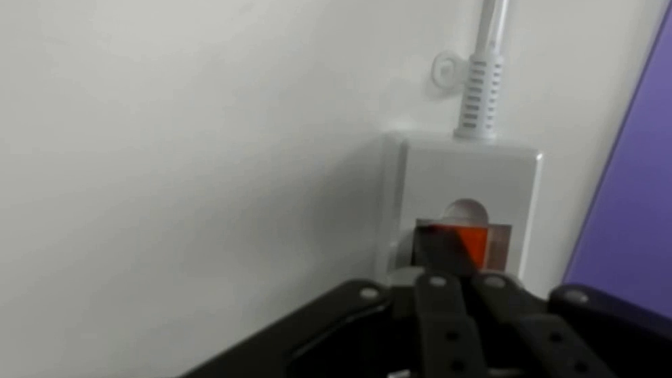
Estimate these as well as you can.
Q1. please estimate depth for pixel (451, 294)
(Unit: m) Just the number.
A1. 0.120

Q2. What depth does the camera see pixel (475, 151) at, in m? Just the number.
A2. 0.156

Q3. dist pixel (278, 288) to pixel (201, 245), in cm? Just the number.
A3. 3.6

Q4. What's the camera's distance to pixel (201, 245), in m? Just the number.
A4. 0.204

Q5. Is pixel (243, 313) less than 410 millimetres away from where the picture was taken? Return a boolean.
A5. true

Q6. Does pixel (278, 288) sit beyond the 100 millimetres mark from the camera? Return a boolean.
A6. true

